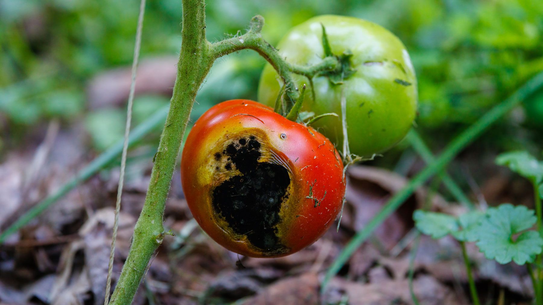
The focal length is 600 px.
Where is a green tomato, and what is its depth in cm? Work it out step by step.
Pixel: (361, 88)
Edge pixels: (287, 33), (410, 126)
Size in pixels = √((410 - 287)² + (126 - 33)²) = 154 px
Real size ≈ 7.2 cm
Depth = focal length · real size / size in pixels = 600 · 7.2 / 154 = 28.1 cm
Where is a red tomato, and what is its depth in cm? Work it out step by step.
Pixel: (260, 179)
Edge pixels: (189, 134), (329, 225)
Size in pixels = √((329 - 189)² + (225 - 134)²) = 167 px
Real size ≈ 6.5 cm
Depth = focal length · real size / size in pixels = 600 · 6.5 / 167 = 23.4 cm
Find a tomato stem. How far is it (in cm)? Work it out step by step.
Pixel: (272, 58)
Edge pixels: (213, 43), (332, 70)
Size in pixels = √((332 - 213)² + (70 - 43)²) = 122 px
Real size ≈ 5.1 cm
Depth = focal length · real size / size in pixels = 600 · 5.1 / 122 = 25.1 cm
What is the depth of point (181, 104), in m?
0.237
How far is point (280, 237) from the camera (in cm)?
23.8
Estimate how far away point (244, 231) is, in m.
0.236
